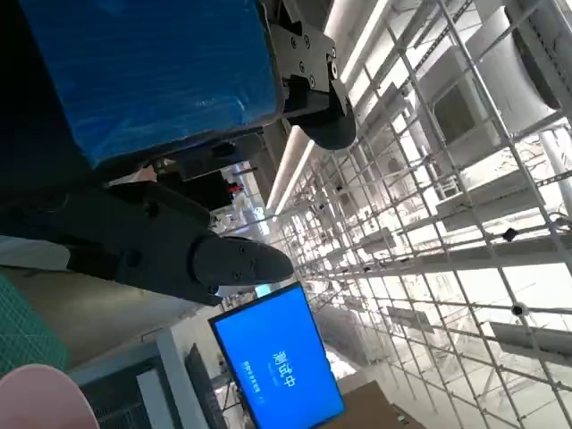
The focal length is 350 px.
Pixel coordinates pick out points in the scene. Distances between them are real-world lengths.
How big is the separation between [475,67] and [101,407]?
2.720m

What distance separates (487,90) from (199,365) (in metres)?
2.395

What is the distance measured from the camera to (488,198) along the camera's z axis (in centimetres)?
266.9

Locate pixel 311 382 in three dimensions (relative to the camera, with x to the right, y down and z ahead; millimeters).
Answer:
(90, 557, 1175)

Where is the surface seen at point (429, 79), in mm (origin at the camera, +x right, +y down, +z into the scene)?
(1164, -1100, 2801)

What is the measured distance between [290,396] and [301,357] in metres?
0.128

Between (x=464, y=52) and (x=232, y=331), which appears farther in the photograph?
(x=464, y=52)

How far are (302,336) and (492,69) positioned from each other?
2142 mm

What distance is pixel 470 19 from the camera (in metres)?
2.484

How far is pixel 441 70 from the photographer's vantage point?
2.647 metres

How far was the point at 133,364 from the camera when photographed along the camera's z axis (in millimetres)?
969

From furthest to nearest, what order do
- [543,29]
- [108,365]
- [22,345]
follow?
[543,29] → [108,365] → [22,345]

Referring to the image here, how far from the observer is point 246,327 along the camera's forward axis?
113.0 centimetres

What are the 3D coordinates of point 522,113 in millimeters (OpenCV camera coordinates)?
(1475, -644, 2155)

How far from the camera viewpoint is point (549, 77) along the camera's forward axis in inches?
75.19

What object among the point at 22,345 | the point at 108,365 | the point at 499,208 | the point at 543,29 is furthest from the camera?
the point at 499,208

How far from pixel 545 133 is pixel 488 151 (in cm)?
37.6

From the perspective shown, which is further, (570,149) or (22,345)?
(570,149)

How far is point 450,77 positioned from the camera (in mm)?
2585

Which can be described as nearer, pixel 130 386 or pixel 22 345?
pixel 22 345

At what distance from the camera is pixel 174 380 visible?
0.976 metres

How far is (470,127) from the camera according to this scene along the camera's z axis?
8.473ft

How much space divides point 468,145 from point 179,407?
2632 mm
